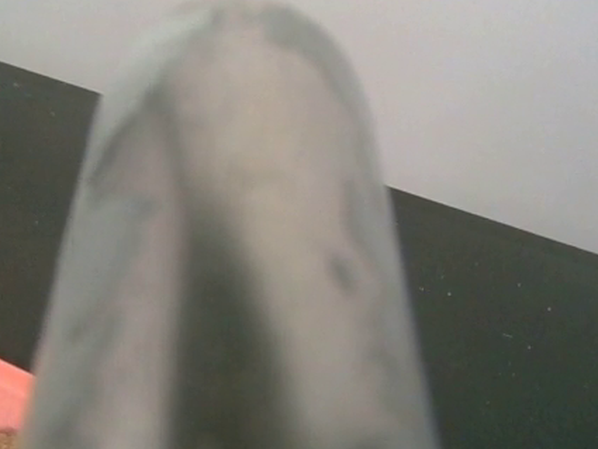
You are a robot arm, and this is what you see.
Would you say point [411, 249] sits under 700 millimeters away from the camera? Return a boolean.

True

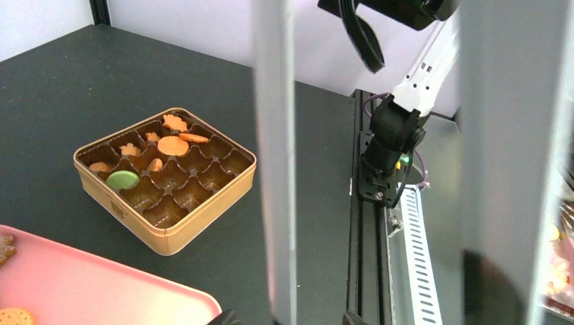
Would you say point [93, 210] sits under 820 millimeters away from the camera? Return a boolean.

True

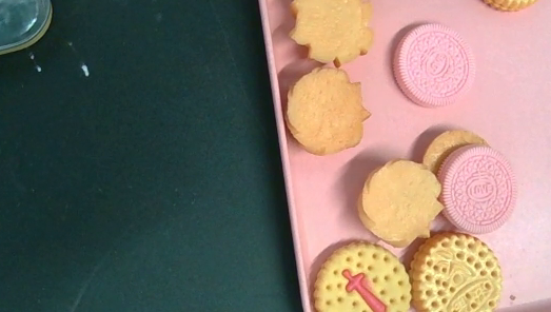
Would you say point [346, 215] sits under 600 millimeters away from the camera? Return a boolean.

True

